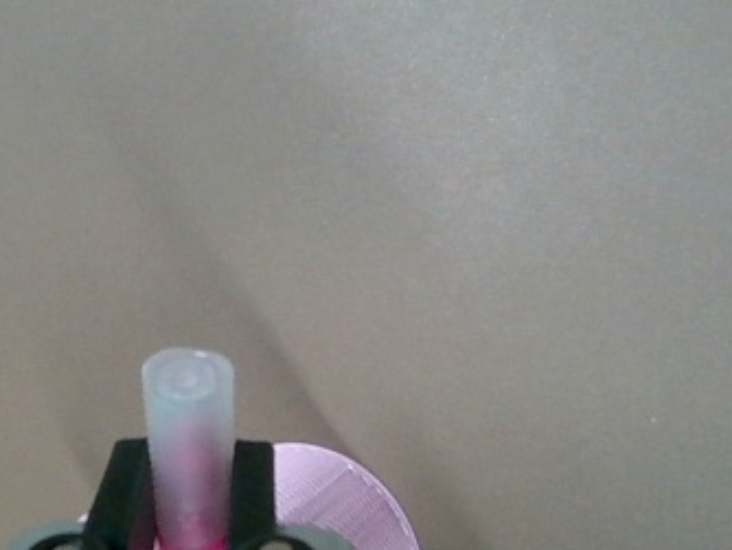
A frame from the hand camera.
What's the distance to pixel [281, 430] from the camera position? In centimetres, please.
28.1 centimetres
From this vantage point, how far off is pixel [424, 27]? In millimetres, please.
272 millimetres
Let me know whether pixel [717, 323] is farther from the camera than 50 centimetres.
no
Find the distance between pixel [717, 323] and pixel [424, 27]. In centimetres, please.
12.2 centimetres
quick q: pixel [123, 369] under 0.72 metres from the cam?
yes
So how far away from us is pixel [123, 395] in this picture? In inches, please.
11.7 inches
